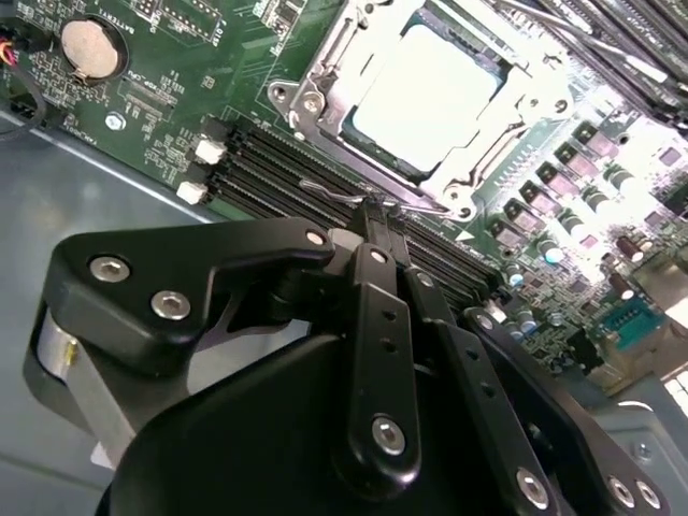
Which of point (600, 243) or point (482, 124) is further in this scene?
point (600, 243)

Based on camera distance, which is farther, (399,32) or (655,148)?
(655,148)

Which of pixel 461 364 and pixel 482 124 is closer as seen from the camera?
pixel 461 364

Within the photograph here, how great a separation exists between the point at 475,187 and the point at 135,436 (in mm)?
157

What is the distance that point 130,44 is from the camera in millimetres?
158

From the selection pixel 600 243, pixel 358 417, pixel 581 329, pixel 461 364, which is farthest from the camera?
pixel 581 329

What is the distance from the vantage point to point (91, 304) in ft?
0.217

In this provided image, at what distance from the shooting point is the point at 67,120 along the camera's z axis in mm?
175

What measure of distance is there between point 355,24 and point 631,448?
19.9 centimetres

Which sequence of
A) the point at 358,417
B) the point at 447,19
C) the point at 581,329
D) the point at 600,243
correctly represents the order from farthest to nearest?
the point at 581,329, the point at 600,243, the point at 447,19, the point at 358,417

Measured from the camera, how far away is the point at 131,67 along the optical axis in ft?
0.533

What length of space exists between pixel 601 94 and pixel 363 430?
0.164 metres

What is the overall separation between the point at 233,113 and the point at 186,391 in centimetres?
12.9

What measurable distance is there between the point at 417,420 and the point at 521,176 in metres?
0.143

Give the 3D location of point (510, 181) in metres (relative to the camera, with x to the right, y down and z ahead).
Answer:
(0.072, -0.032, 0.182)

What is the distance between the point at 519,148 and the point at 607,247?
0.229 feet

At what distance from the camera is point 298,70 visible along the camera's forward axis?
16.1 centimetres

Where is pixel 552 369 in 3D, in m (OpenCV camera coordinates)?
(0.118, 0.064, 0.239)

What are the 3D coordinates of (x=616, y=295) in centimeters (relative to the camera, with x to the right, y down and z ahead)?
(13.8, 2.0, 21.3)

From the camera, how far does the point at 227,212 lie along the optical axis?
0.636ft

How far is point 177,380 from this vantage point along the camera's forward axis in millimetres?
72

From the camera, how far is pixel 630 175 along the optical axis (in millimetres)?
172

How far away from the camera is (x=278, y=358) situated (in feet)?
0.255
